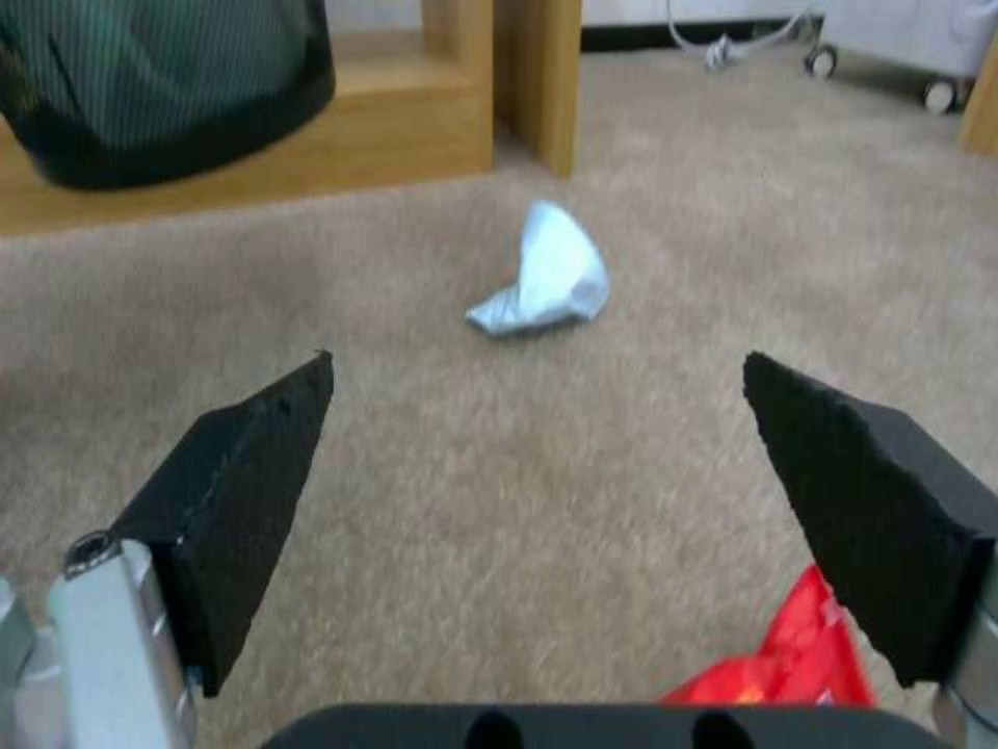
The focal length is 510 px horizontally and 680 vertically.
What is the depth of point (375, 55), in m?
0.760
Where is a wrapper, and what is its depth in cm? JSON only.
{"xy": [800, 656], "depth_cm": 20.0}
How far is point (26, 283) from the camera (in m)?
0.485
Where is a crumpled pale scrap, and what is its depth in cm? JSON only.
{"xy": [546, 275], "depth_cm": 41.0}
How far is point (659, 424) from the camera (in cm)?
36.0
